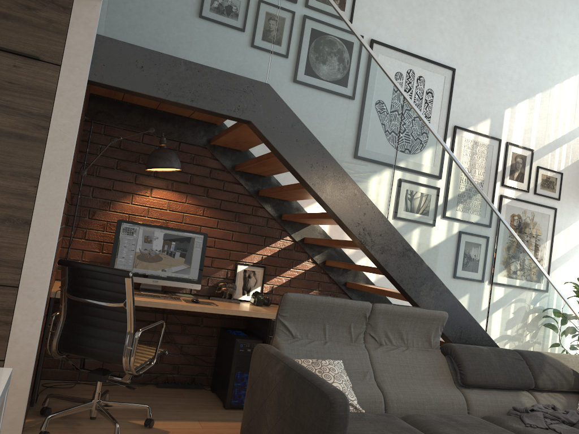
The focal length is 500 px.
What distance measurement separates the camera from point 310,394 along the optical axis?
2.31m

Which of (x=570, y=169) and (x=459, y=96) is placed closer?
(x=459, y=96)

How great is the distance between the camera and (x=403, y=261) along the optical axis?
11.8 feet

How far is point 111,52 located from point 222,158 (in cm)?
159

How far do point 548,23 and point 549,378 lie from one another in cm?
423

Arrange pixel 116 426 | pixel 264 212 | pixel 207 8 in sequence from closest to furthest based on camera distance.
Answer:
pixel 116 426
pixel 207 8
pixel 264 212

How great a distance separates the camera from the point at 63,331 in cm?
296

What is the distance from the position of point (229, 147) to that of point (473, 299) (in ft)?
7.66

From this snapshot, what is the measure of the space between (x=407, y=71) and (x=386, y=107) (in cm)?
168

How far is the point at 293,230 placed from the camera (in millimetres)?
4560

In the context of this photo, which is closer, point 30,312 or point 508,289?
point 30,312

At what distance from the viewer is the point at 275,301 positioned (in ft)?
14.8

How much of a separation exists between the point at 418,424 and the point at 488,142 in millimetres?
3610

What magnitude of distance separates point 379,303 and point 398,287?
35 centimetres

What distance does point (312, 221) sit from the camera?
13.6 feet

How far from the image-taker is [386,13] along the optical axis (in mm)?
4978

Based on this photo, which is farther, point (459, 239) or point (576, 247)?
point (576, 247)

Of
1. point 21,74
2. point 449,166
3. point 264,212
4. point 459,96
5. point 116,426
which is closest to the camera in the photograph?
point 21,74

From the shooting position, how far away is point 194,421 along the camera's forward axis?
11.1 ft

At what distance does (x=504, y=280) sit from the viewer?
13.2 feet

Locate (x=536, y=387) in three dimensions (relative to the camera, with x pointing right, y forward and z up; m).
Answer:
(1.77, 3.59, -1.22)

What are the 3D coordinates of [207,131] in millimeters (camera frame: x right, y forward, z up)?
(-694, 4259, 723)

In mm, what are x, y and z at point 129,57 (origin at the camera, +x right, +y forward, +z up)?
(-915, 2874, 915)
